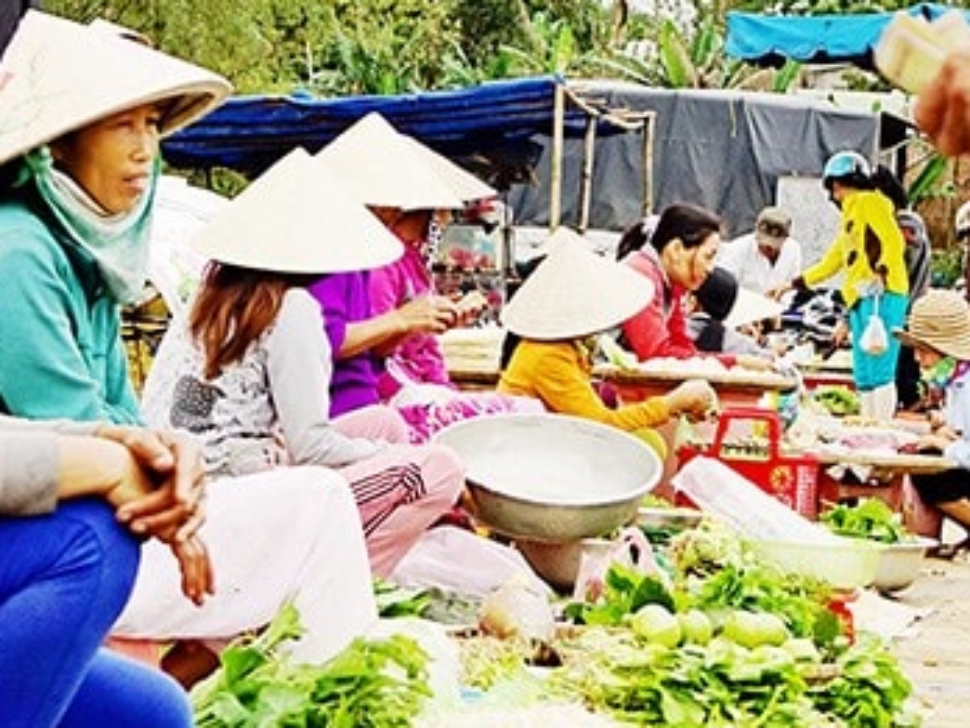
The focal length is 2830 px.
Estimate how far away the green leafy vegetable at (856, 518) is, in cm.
978.9
